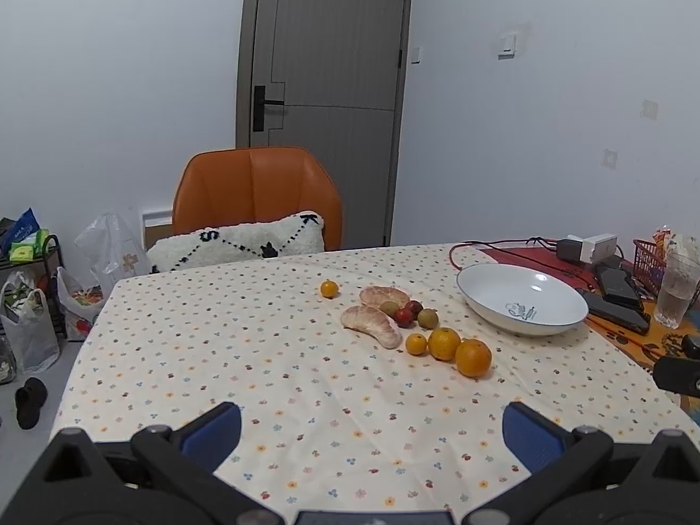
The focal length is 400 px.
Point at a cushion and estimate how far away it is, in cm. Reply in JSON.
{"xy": [297, 233], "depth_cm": 103.0}
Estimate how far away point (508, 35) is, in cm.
116.1
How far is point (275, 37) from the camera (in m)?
1.56
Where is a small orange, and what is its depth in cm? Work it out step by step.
Location: (445, 341)
Opposite edges: (436, 358), (449, 328)
Size in the image = √((449 − 436)² + (358 − 328)²) = 33 px
Actual size ≈ 3.7 cm
Depth = focal length × actual size / size in the image = 400 × 3.7 / 33 = 44.8 cm
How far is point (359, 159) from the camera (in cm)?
205.0
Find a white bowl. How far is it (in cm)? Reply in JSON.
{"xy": [521, 300], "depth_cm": 60.6}
